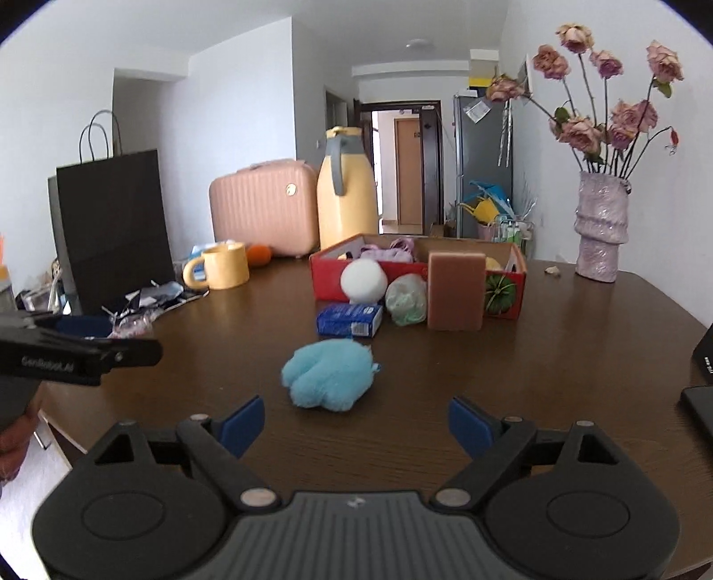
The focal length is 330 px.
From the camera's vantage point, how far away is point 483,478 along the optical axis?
2.44 inches

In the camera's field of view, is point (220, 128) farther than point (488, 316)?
Yes

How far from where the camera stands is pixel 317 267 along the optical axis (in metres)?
0.51

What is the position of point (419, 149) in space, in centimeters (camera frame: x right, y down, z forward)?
(94.9, -266.0, 457.0)

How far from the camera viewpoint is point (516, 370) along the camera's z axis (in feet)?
1.04

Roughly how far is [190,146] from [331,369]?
3712 millimetres

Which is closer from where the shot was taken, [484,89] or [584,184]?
[584,184]

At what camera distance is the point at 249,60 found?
7.730 ft

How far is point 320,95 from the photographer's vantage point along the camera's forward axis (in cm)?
297.1

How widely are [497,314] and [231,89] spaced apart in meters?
3.43

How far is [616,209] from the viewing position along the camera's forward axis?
0.50 metres

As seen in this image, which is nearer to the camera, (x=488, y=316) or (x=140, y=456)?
(x=140, y=456)

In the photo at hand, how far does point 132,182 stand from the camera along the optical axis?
1.731ft

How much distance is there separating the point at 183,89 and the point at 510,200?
3682 mm

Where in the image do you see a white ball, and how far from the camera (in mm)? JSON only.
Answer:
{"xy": [363, 281], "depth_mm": 431}

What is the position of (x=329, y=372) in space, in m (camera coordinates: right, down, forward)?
(-0.024, 0.043, 0.283)

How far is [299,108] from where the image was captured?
2618mm

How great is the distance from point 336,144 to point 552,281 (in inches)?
20.09
